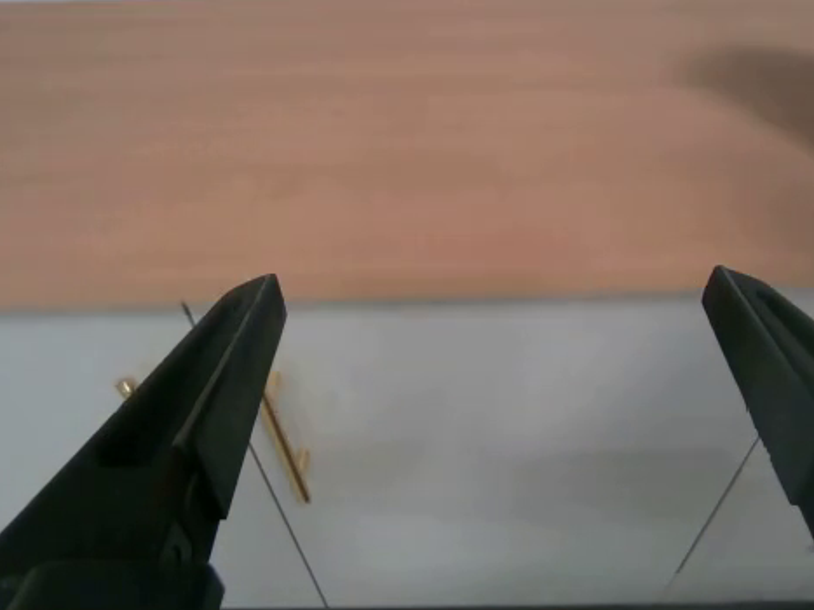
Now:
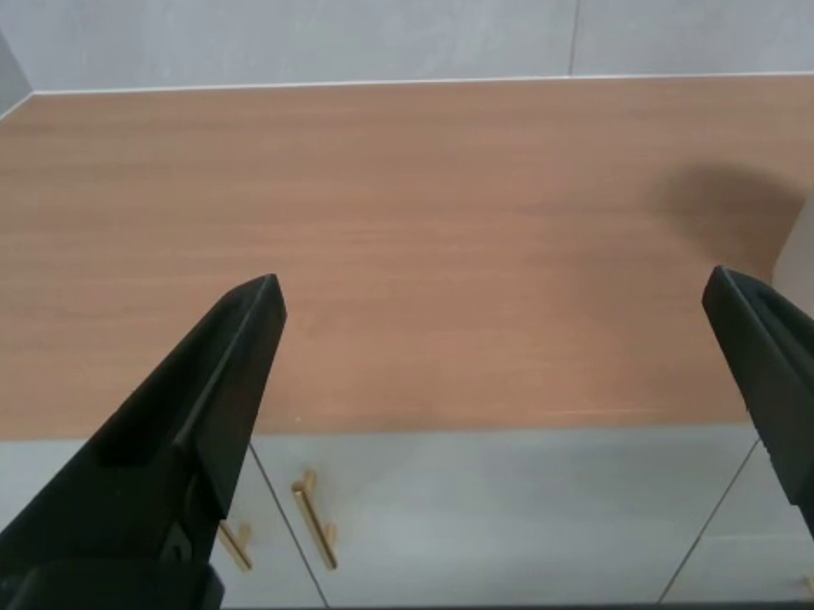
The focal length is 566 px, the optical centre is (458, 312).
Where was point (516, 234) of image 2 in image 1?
[524, 105]
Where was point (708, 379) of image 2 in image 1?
[772, 234]
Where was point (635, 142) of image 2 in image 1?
[658, 29]
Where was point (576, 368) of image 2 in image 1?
[603, 225]
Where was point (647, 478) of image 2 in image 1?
[689, 379]
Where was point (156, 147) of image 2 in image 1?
[112, 40]
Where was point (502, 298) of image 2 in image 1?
[509, 161]
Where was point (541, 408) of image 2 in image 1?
[560, 264]
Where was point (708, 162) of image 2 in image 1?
[744, 45]
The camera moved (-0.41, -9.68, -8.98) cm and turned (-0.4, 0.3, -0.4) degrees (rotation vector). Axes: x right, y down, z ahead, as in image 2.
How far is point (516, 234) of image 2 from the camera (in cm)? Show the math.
In image 1: (524, 105)
Lens distortion: small
With the camera's turn undone = (524, 105) rotated by (0.4, -0.3, 0.4) degrees = (523, 101)
Parallax in y = 101 - 234 = -133 px
Pixels from centre = 101 - 312 = -211 px
Depth = (focal length * move down - pixels from centre * move ahead) / parallax = (566 * (-9.68) - (-211) * (-8.98)) / (-133) = (-5478.88 - 1894.78) / (-133) = -7373.66 / (-133) = 55.4 cm
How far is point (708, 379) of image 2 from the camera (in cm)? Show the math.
In image 1: (772, 234)
Lens distortion: small
With the camera's turn undone = (772, 234) rotated by (0.4, -0.3, 0.4) degrees = (769, 232)
Parallax in y = 232 - 379 = -147 px
Pixels from centre = 232 - 312 = -80 px
Depth = (focal length * move down - pixels from centre * move ahead) / parallax = (566 * (-9.68) - (-80) * (-8.98)) / (-147) = (-5478.88 - 718.4) / (-147) = -6197.28 / (-147) = 42.2 cm
